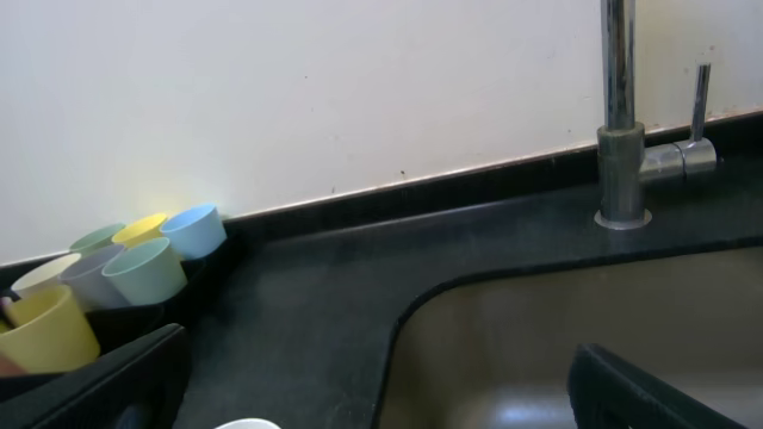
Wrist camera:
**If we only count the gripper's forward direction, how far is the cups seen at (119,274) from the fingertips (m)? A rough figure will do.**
Looks like 0.26m.

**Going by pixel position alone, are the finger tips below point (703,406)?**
No.

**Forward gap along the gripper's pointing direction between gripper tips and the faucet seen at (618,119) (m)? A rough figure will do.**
Close to 0.28m.

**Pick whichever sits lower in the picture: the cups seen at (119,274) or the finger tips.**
The finger tips are lower in the picture.

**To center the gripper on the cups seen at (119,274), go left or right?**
The cups seen at (119,274)? left.

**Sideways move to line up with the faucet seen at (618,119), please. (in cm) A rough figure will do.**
Best guess: 21cm right.

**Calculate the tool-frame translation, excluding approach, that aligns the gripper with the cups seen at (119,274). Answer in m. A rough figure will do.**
The gripper should go 0.28m left and 0.17m down.

